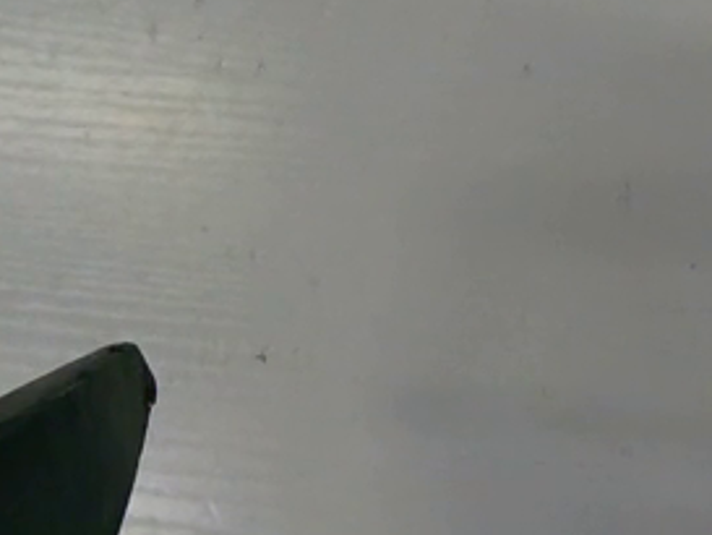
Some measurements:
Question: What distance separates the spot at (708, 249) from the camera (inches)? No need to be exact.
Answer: 9

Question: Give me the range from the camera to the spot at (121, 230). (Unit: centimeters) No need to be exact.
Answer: 26

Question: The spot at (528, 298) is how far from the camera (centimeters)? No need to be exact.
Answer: 25

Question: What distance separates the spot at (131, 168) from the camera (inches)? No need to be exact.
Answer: 10

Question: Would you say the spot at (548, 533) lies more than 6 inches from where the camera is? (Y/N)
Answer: Y

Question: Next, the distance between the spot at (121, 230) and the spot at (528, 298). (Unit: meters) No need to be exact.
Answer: 0.10

